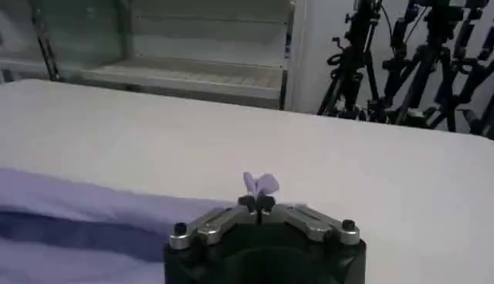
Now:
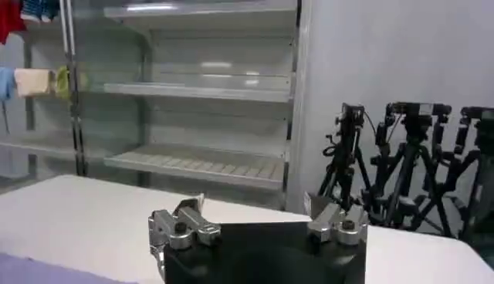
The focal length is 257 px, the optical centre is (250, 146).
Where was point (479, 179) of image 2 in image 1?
out of view
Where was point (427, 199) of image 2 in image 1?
[437, 112]
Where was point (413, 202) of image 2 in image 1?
[422, 114]
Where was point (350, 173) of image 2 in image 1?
[358, 78]
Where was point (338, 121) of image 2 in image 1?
[348, 19]
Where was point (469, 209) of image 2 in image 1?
[484, 119]
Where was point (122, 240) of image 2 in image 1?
[90, 136]
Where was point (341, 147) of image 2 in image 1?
[350, 50]
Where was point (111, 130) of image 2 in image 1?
[85, 38]
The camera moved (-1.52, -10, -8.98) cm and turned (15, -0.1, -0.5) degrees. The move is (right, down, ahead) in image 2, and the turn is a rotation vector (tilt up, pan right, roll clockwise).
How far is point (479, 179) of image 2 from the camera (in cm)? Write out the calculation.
In image 1: out of view, so can't triangulate
Depth ≈ 99.8 cm
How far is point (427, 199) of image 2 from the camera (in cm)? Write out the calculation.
In image 1: (437, 112)
Lens distortion: small
Corrected for the turn = (437, 112) rotated by (-15, 0.1, 0.5) degrees = (438, 181)
Parallax in y = 181 - 199 = -18 px
Pixels from centre = 181 - 146 = 35 px
Depth = (focal length × move down - pixels from centre × move ahead) / parallax = (257 × (-10) - 35 × (-8.98)) / (-18) = (-2570 - (-314.3)) / (-18) = -2255.7 / (-18) = 125.3 cm
